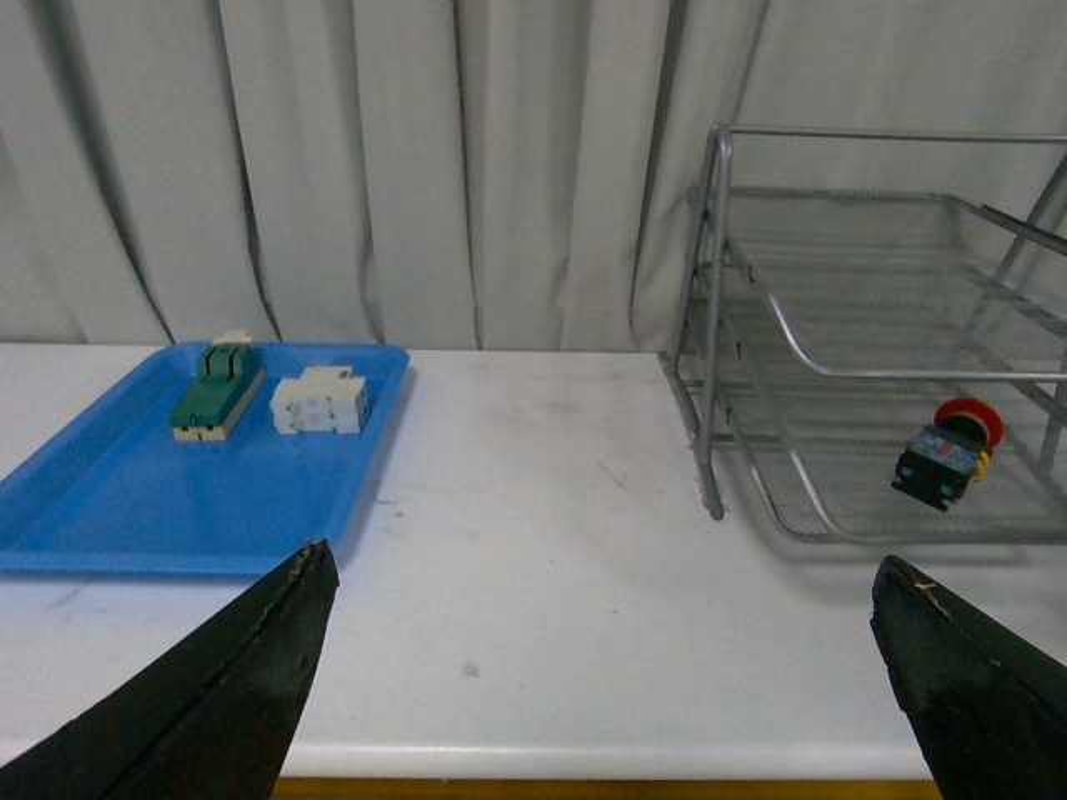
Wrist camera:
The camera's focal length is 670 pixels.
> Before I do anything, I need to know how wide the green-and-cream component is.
5.6 centimeters
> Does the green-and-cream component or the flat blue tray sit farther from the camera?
the green-and-cream component
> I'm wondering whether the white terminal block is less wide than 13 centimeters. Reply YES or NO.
YES
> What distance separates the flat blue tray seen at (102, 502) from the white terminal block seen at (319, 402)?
18.3 centimeters
